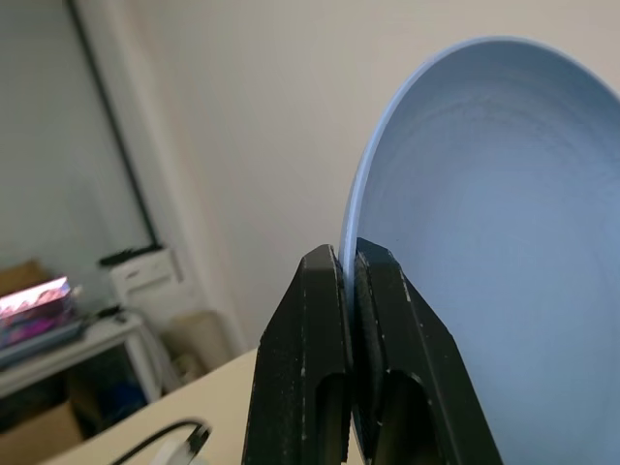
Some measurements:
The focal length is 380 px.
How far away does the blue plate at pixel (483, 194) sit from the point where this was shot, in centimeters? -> Roughly 14.0 cm.
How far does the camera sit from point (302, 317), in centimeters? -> Roughly 6.7 cm.
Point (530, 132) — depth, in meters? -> Roughly 0.152 m.
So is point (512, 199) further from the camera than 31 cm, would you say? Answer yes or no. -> No.
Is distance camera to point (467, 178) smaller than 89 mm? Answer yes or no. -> No.
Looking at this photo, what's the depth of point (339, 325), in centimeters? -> Roughly 6.5 cm.
